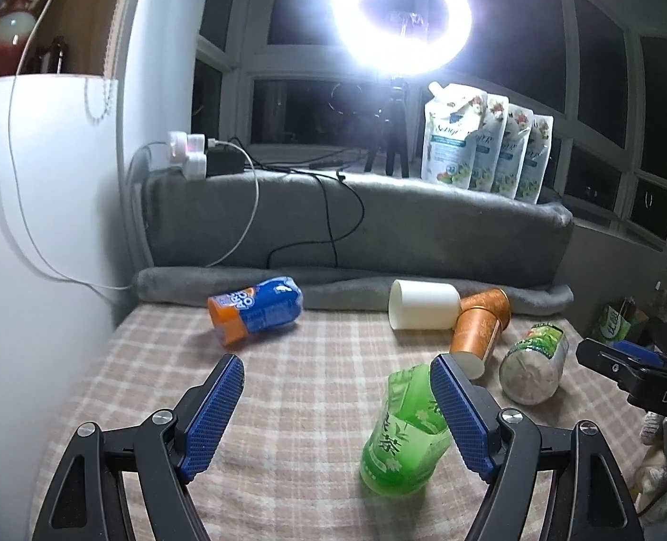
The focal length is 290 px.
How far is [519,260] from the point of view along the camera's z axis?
0.486 m

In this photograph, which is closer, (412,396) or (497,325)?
(412,396)

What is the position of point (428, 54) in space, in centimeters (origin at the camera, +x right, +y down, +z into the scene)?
(17.2, -40.2, 41.0)

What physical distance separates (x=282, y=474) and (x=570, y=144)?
173.6 centimetres

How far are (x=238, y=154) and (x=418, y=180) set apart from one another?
301 mm

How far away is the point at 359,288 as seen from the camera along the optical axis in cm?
45.2

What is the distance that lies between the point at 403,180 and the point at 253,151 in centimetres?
83.4

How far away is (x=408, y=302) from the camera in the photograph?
0.391 m

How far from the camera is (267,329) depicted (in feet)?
1.326

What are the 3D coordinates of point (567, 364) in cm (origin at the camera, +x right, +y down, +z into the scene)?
(38.5, 15.1, 34.9)

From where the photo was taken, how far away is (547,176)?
1.180 meters

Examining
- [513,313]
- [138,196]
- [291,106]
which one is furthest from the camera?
[291,106]

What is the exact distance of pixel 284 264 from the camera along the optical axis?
18.85 inches

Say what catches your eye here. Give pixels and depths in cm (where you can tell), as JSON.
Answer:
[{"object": "white wall", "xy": [66, 194]}, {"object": "ring light", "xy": [402, 17]}, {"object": "crumpled green cup", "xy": [402, 439], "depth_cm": 15.7}, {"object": "power strip", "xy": [196, 157], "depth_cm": 38.7}]

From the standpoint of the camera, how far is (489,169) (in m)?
0.534

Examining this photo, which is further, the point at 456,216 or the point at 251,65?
the point at 251,65

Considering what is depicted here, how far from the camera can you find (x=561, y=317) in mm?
462

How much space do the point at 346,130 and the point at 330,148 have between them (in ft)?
0.347
